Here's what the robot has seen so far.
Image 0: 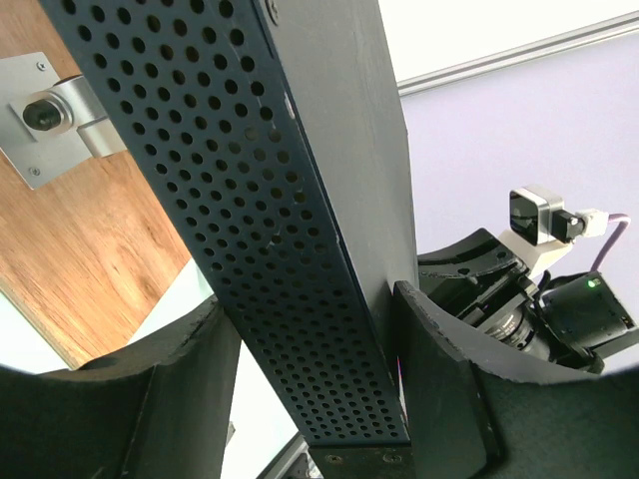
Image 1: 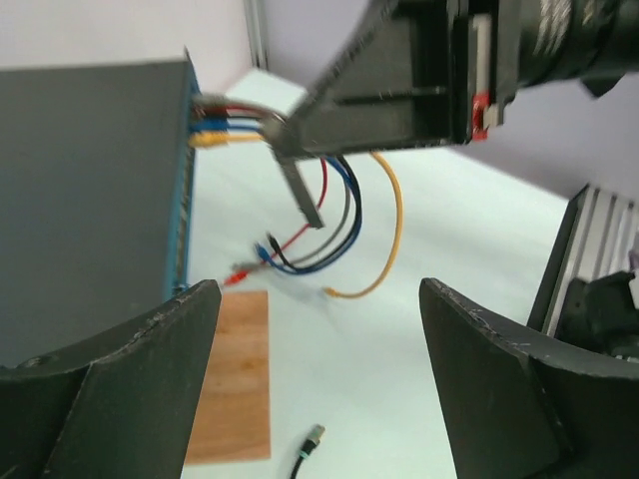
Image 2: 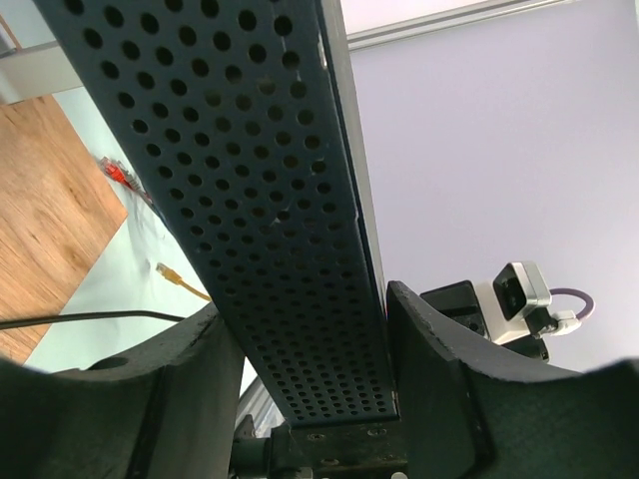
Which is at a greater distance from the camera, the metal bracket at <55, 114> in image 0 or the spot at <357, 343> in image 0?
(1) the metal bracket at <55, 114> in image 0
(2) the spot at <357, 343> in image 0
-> 1
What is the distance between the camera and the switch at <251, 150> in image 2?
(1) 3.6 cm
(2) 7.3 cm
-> 2
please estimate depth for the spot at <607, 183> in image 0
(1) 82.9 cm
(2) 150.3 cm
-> 1
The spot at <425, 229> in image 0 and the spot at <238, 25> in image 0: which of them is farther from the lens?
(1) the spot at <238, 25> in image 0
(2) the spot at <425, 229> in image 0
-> 2
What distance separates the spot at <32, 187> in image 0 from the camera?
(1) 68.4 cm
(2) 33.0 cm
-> 2
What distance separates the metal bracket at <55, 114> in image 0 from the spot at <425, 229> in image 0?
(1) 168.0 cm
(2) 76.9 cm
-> 2
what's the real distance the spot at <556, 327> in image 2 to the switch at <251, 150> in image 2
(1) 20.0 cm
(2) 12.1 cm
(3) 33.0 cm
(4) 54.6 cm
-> 3
